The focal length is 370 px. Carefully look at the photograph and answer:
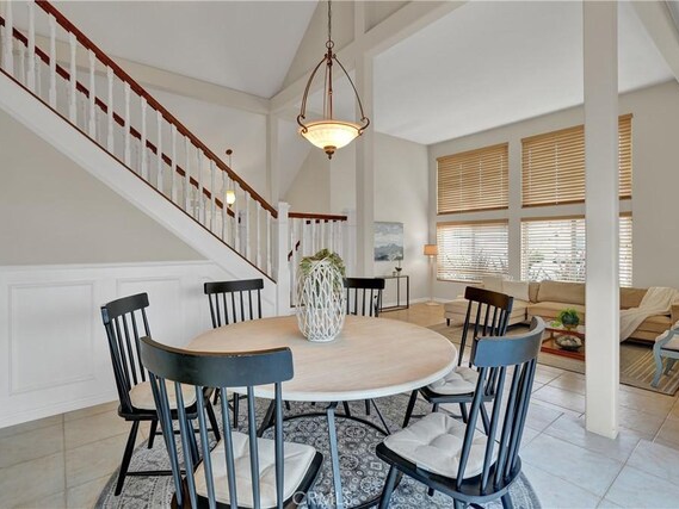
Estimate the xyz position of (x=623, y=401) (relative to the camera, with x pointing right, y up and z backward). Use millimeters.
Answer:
(2245, -1161, -2907)

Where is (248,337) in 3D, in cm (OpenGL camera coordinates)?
(-47, -43, -191)

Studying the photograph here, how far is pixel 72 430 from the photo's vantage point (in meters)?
2.44

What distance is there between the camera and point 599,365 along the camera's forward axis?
7.89ft

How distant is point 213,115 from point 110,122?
9.87 ft

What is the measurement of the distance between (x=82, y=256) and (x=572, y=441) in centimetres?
360

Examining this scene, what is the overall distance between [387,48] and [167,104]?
10.9ft

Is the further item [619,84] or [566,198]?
[566,198]

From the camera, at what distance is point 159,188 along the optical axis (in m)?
3.17

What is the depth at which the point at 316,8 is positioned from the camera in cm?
503

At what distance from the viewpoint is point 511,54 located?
4510 mm

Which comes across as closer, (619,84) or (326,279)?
(326,279)

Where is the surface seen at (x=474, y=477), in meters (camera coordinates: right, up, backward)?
(0.45, -0.74, -1.22)

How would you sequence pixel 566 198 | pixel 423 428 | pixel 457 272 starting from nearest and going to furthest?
1. pixel 423 428
2. pixel 566 198
3. pixel 457 272

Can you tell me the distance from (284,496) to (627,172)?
21.4 ft

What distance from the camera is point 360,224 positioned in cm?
398

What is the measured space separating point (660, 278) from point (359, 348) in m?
5.62

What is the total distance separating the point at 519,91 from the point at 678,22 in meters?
2.03

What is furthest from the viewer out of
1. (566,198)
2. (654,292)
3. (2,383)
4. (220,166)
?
(566,198)

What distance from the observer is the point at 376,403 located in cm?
287

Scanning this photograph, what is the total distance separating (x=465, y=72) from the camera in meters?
4.99

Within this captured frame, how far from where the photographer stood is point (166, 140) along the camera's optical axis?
549 centimetres

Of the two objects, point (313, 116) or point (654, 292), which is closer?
point (654, 292)
